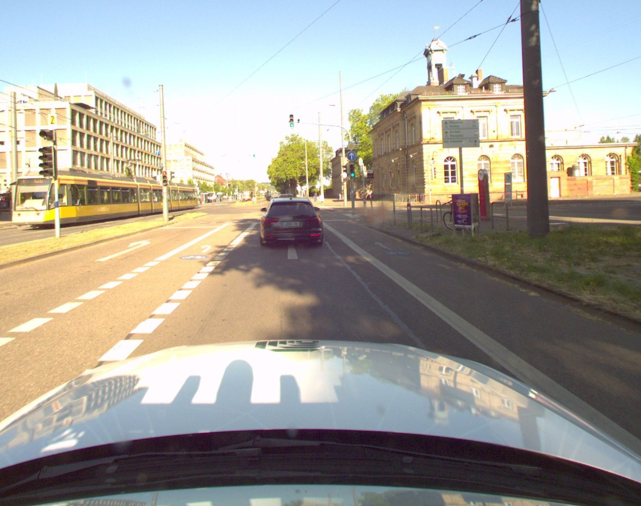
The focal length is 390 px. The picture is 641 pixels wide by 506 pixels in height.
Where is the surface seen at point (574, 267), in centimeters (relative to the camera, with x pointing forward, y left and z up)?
(757, -447, -20)

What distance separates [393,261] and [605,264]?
11.9 ft

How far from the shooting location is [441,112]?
125 ft

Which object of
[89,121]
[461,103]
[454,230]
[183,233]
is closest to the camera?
[454,230]

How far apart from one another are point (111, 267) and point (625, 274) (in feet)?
31.0

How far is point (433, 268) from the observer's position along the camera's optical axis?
8.09 meters

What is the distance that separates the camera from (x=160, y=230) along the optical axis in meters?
17.3

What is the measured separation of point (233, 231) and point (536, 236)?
10.9m

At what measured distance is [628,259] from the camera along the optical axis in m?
7.87

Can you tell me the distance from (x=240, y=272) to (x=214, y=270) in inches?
26.6

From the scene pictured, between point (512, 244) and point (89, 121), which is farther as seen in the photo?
point (89, 121)

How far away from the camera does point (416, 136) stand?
4044cm

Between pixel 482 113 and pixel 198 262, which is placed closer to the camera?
pixel 198 262

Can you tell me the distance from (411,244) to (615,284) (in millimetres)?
6030

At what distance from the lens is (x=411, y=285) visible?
667 cm

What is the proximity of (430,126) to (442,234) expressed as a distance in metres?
29.4

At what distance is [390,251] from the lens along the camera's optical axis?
10250 millimetres

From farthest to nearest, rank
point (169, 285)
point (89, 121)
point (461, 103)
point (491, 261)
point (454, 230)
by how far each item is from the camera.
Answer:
point (89, 121) → point (461, 103) → point (454, 230) → point (491, 261) → point (169, 285)

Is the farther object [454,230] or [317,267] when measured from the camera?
[454,230]

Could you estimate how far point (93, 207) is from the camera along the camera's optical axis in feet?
77.3

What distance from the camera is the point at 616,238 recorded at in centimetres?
946

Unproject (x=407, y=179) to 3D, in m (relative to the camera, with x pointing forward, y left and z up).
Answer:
(43.92, -9.45, 8.25)

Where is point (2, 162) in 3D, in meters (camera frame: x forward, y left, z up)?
(62.75, 56.84, 15.46)
